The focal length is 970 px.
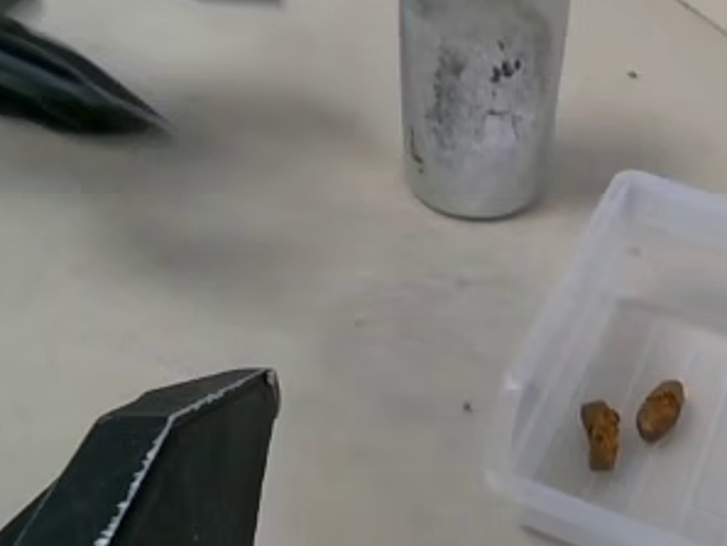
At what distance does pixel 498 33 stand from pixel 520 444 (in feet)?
0.40

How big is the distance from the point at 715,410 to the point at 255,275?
0.15 m

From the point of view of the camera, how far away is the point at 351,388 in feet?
0.91

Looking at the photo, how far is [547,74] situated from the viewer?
299mm

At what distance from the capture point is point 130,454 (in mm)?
75

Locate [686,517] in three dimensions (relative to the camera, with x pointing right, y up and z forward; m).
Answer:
(0.083, -0.063, 0.239)

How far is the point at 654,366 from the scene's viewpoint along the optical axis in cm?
27.7

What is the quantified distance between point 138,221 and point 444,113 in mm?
106

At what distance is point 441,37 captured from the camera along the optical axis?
0.29 m

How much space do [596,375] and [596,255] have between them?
35mm

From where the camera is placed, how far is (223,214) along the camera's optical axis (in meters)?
0.33

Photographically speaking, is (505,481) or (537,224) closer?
(505,481)

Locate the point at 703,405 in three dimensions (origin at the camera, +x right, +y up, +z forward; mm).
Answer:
(97, -38, 266)

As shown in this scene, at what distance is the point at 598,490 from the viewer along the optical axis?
24.6 cm

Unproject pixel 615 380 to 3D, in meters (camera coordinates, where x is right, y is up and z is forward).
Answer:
(0.073, -0.031, 0.274)

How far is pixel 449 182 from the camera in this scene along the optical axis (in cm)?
32.0

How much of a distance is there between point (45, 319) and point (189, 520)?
0.23 metres

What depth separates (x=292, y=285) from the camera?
1.009 ft

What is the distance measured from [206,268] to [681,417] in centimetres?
15.3
